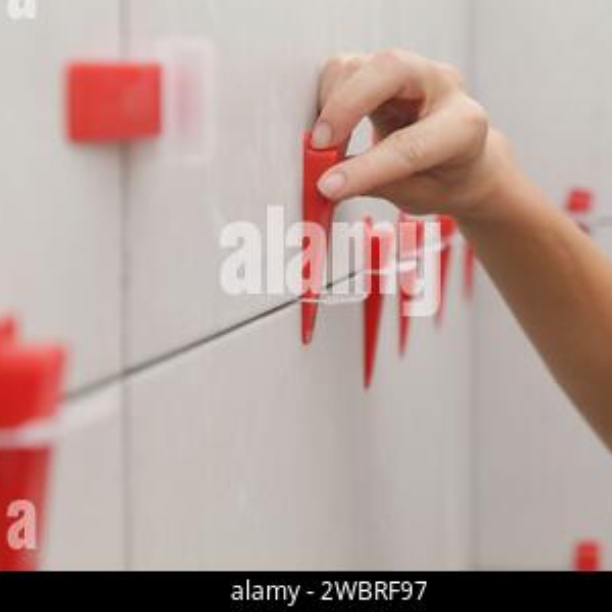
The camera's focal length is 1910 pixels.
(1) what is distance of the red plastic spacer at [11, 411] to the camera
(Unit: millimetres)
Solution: That's 657 millimetres.
